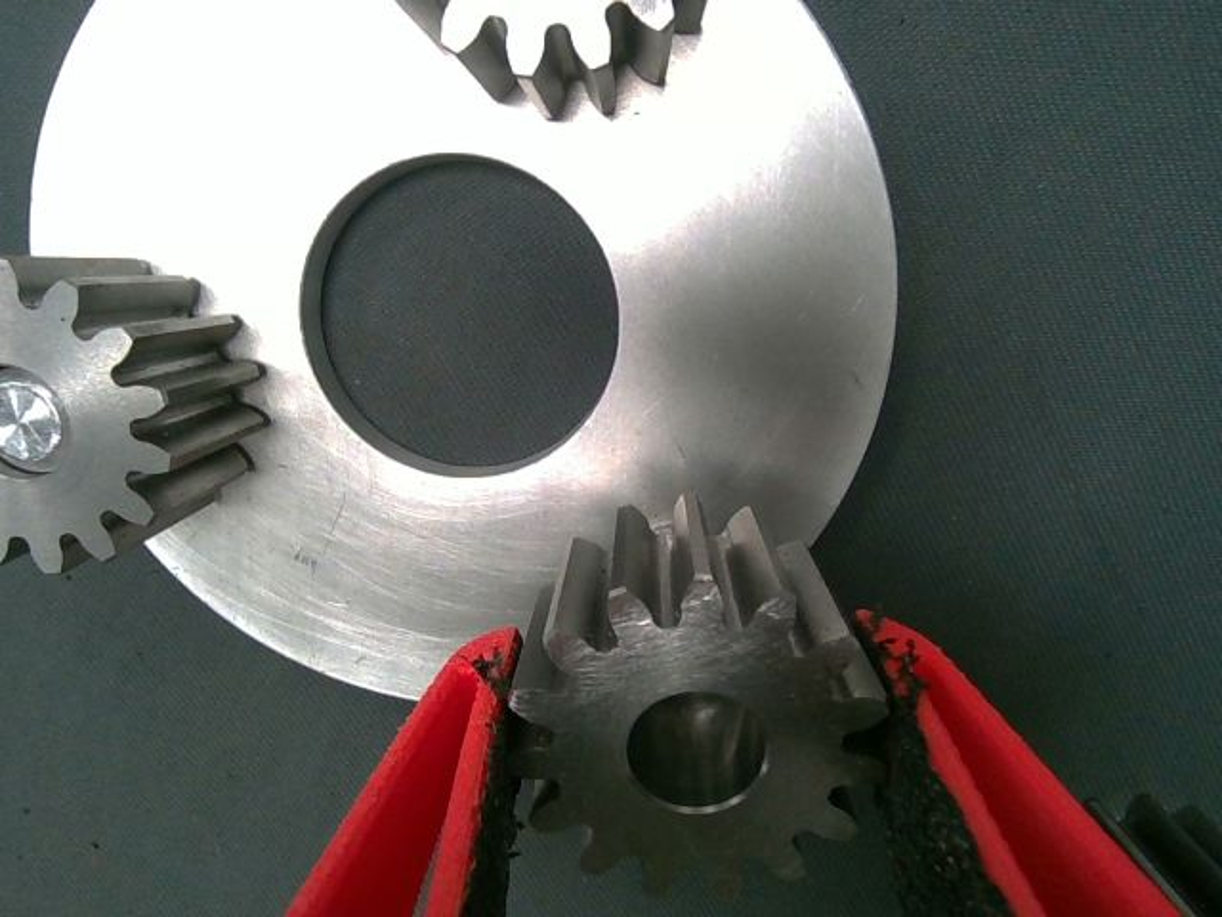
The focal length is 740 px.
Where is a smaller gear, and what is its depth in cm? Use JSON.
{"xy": [695, 744], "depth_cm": 8.3}
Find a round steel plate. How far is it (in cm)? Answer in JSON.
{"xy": [766, 285], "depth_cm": 11.4}
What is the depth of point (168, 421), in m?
0.100
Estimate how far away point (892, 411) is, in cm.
12.6
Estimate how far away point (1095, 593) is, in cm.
13.5
